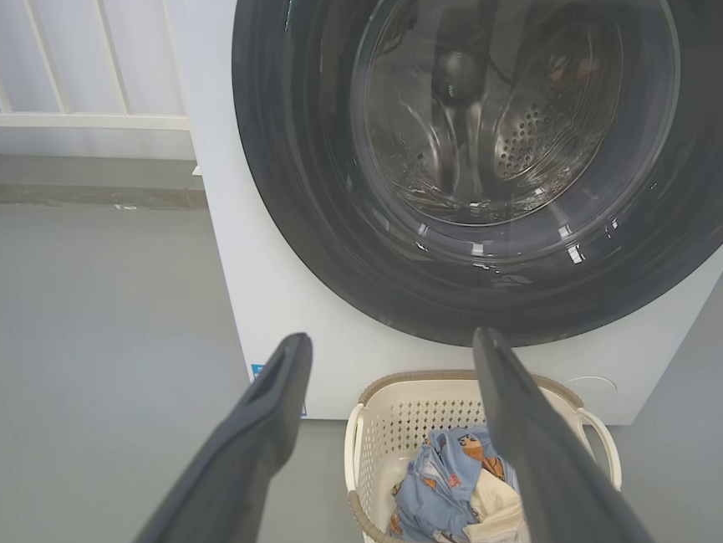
Question: Pixel (22, 108) from pixel (17, 443), distance (cm)? Roughly is fine.
Answer: Approximately 93 centimetres.

Question: What's the z-distance of pixel (537, 124) from the camera (cm)? Roughly is fine.
Answer: I'd say 41 centimetres.

Question: Depth of pixel (17, 443) from the viewer (cm)? Roughly is fine.
Answer: It's roughly 61 centimetres from the lens.

